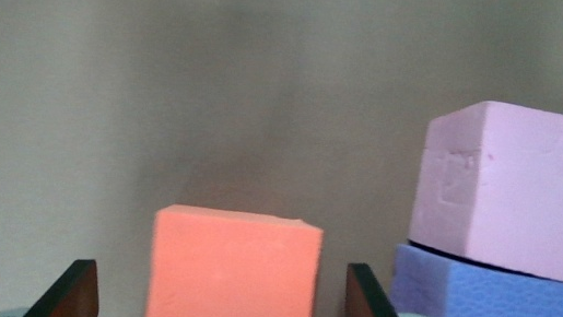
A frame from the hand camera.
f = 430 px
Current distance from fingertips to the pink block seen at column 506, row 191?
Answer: 11.6cm
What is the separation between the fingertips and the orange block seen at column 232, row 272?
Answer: 3.4cm
